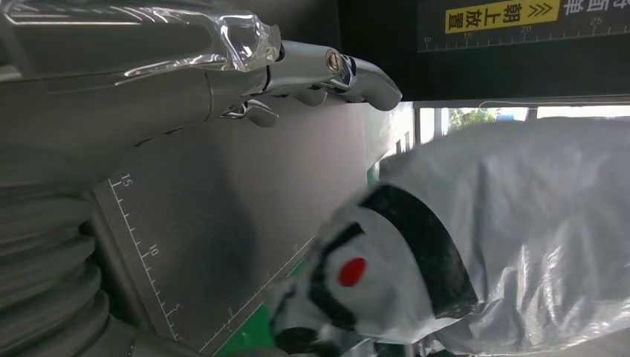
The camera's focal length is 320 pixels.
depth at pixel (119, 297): 0.201 m
